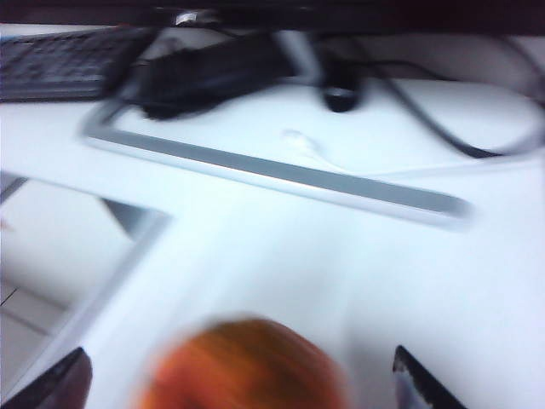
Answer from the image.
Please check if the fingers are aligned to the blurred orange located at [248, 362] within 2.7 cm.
Yes
